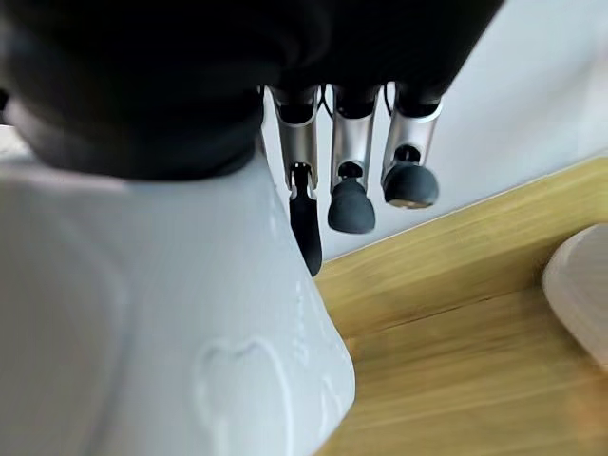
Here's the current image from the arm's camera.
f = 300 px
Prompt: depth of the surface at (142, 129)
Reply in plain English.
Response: Estimated at 4.7 cm.

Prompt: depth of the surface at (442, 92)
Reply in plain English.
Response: Estimated at 9.9 cm.

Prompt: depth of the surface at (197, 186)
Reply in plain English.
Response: Estimated at 6.3 cm.

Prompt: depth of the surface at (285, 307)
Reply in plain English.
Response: Estimated at 8.0 cm.

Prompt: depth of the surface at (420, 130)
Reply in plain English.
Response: Estimated at 11.7 cm.

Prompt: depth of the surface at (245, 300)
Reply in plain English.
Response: Estimated at 7.0 cm.

